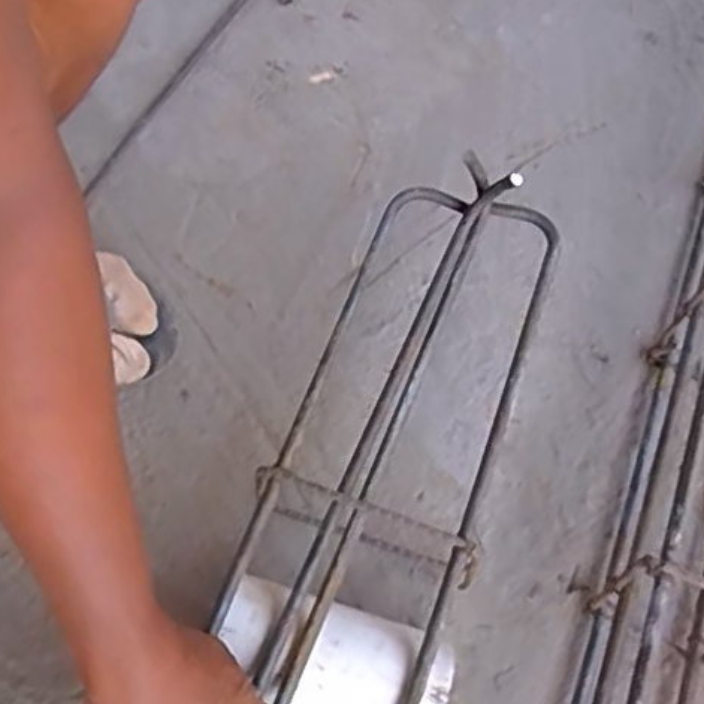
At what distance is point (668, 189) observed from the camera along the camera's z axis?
0.812m

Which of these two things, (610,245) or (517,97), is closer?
(610,245)

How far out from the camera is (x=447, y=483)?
2.193 feet

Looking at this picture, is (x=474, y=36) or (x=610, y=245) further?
(x=474, y=36)

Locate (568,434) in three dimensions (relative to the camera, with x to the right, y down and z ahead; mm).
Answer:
(176, 66, 691)

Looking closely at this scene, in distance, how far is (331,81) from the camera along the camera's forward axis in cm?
87.0

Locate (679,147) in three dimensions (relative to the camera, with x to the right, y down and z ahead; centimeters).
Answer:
(33.0, -20.8, 84.5)

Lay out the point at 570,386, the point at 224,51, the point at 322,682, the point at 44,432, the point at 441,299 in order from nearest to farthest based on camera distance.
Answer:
the point at 44,432 → the point at 322,682 → the point at 441,299 → the point at 570,386 → the point at 224,51

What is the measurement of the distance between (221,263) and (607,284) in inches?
13.73

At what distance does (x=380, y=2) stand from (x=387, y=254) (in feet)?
1.140

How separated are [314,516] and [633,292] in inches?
13.88

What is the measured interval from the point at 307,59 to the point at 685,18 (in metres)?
0.434

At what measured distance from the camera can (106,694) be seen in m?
0.395

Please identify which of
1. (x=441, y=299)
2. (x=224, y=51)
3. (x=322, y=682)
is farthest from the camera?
(x=224, y=51)

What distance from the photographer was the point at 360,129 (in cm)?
83.7

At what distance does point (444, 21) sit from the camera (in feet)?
3.008

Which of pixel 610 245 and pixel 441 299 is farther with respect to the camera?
pixel 610 245

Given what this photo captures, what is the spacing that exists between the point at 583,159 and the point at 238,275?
36.5 centimetres

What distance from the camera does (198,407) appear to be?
68.4 cm

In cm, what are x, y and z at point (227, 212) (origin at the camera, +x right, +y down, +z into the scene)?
(-11.9, -13.3, 78.3)

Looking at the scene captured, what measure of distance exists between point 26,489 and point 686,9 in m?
0.910

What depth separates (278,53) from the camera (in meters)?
0.877

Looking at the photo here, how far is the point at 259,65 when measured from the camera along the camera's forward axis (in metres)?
0.870
